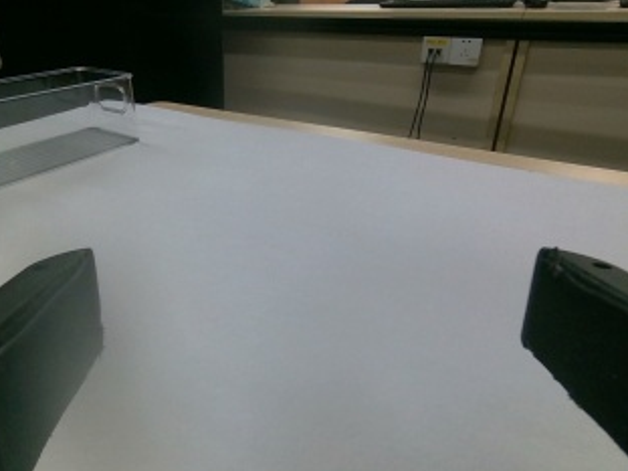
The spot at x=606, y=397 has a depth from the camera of 7.8 centimeters.
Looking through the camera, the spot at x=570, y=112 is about 135.8 centimeters away.
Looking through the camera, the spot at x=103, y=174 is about 39.6 centimeters away.
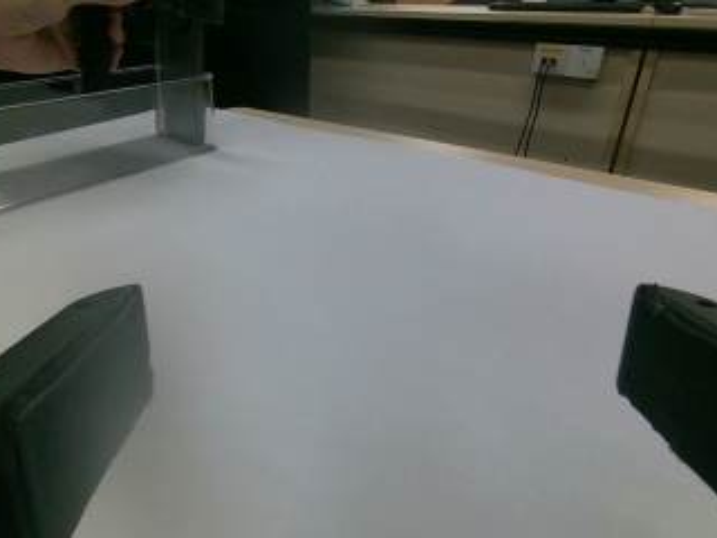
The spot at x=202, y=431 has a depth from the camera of 18.6 centimeters.
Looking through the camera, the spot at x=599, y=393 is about 20.6 centimeters away.
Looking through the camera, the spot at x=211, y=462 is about 17.5 centimeters away.
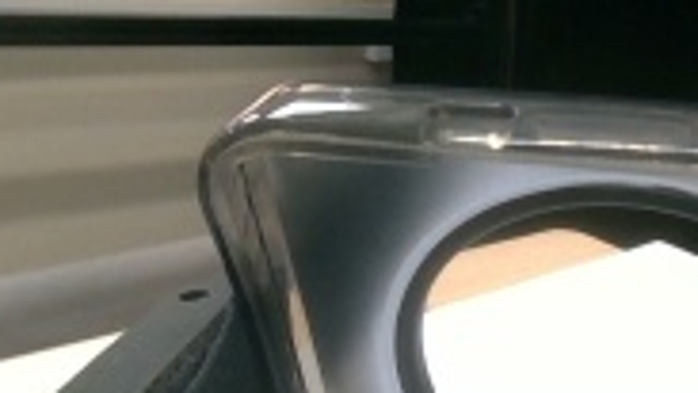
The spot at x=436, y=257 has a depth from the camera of 7.5 centimeters.
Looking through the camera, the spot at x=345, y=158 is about 7.4 centimeters away.
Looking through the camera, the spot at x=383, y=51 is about 188.3 centimeters away.
